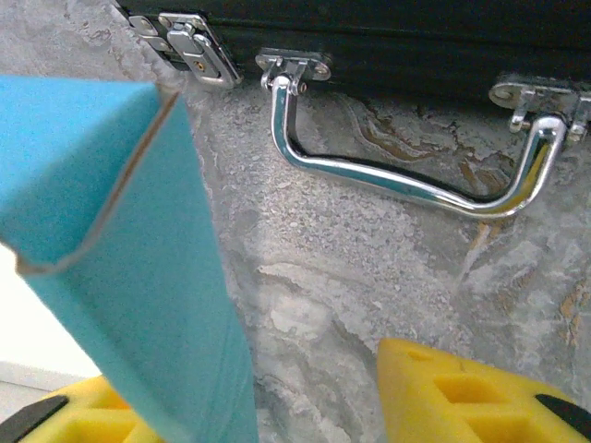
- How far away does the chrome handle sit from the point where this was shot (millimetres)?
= 104
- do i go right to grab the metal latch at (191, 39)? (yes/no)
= No.
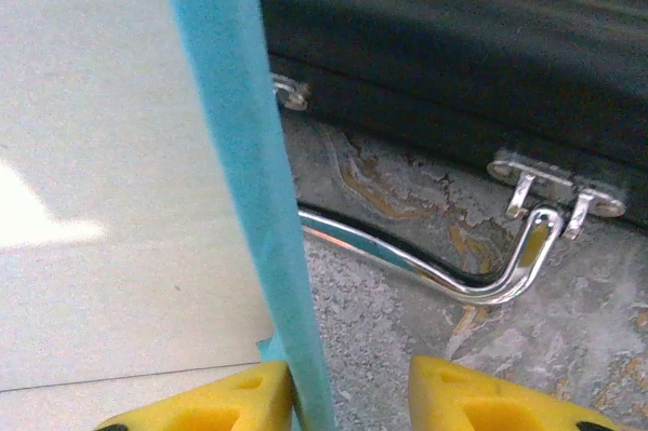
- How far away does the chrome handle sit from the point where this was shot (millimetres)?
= 122
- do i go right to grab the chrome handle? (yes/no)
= Yes.
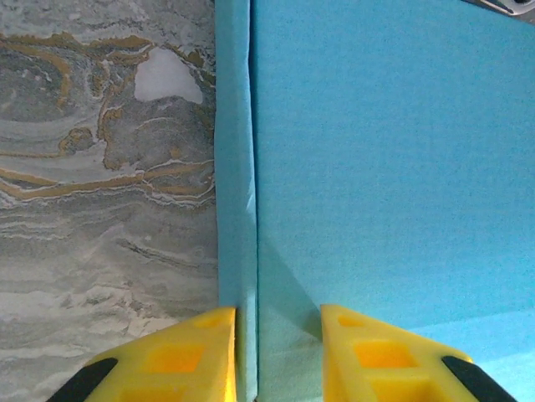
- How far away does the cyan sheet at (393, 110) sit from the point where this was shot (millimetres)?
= 138
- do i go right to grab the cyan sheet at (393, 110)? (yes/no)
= Yes.
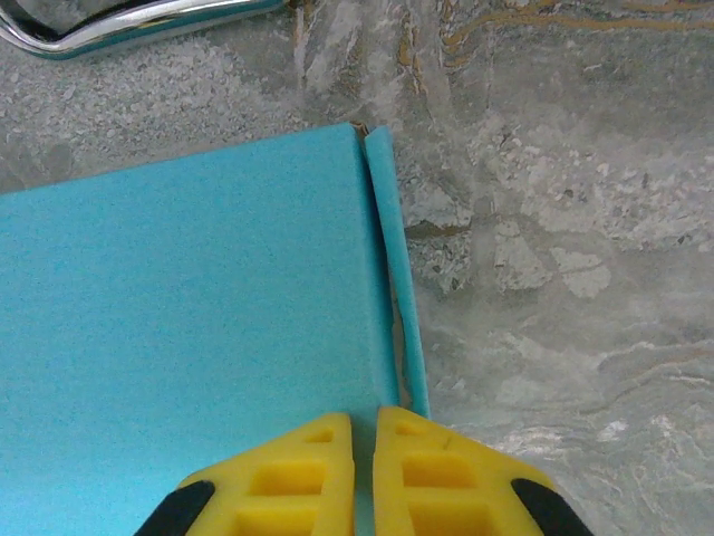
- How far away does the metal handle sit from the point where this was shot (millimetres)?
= 126
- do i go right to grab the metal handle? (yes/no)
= No.
